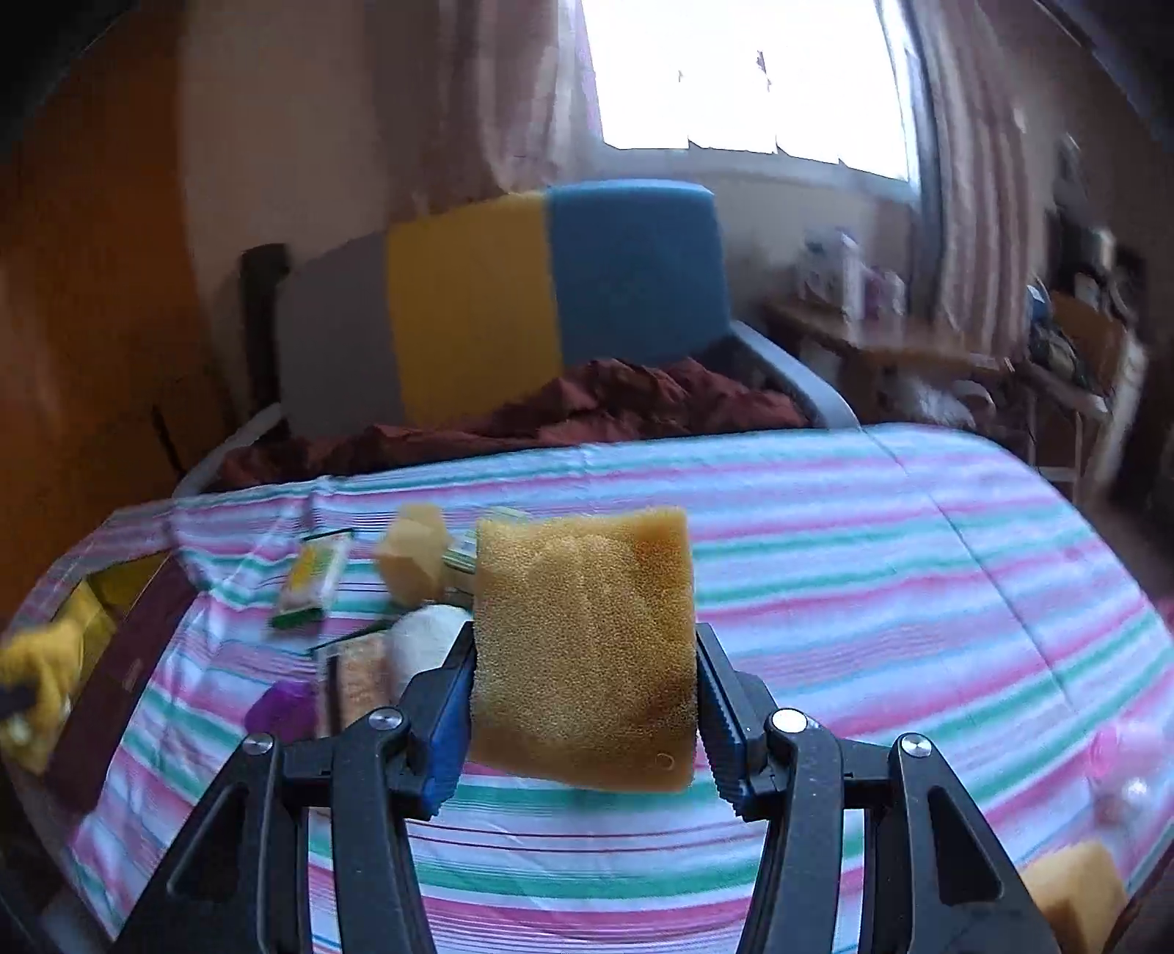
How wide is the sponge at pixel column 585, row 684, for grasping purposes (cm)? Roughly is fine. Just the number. 5
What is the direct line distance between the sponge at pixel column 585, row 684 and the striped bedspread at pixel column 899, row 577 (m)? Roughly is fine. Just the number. 0.30
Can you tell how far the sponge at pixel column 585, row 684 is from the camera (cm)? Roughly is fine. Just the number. 10
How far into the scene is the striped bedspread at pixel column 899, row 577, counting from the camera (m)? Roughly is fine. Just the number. 0.28
